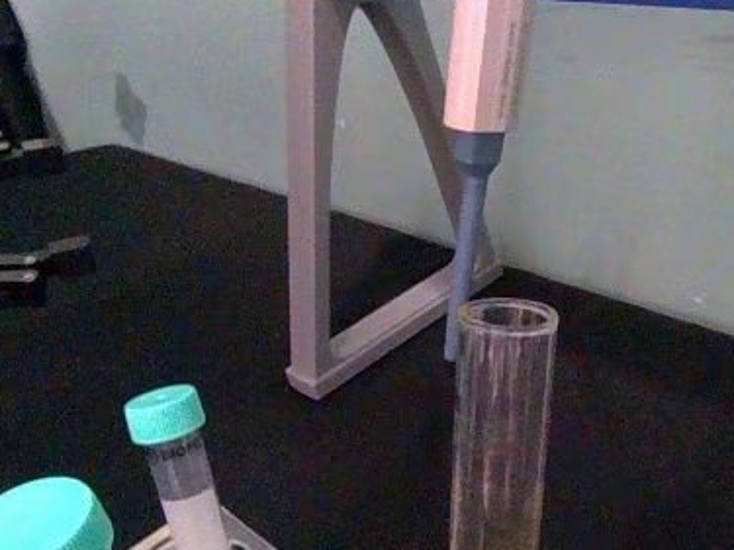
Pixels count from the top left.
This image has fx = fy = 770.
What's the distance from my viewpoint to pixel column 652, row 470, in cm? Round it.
34 centimeters, roughly.
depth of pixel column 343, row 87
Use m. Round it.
Its depth is about 0.58 meters.
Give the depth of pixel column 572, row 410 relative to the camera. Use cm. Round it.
Approximately 39 centimeters.
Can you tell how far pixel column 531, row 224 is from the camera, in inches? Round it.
The camera is 20 inches from pixel column 531, row 224.
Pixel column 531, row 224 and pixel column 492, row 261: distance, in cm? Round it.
Straight line: 4 centimeters.
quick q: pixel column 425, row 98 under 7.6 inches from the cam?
no
